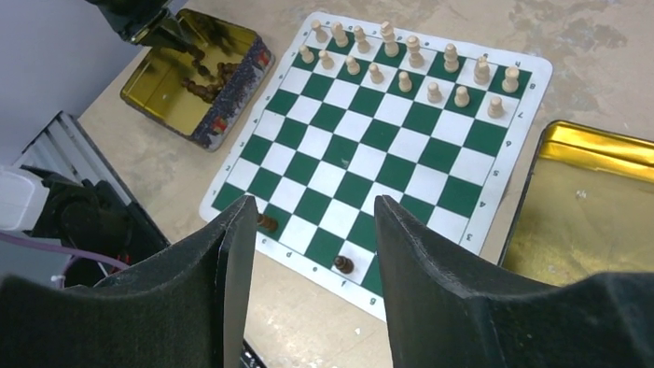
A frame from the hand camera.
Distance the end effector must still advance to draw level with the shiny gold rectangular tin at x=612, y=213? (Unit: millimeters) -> 115
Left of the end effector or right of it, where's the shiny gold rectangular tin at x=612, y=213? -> right
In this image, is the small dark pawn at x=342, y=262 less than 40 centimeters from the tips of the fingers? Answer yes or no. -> yes
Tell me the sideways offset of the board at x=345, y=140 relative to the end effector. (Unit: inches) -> 1.3 right
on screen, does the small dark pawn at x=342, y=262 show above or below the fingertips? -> below
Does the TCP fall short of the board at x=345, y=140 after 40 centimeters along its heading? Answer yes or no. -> no
